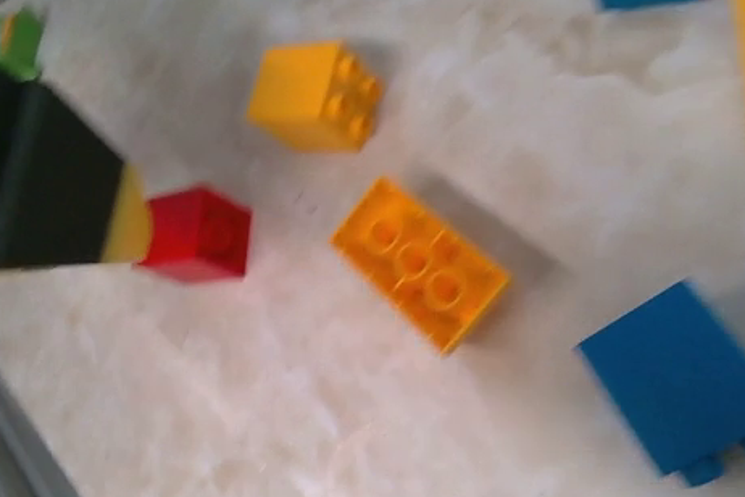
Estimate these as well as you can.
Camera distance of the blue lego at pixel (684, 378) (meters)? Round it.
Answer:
About 0.15 meters
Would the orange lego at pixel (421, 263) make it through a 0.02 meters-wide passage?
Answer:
Nope
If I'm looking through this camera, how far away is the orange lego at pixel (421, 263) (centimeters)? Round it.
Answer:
About 21 centimeters
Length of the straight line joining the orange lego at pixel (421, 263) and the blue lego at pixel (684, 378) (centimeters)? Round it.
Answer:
About 9 centimeters
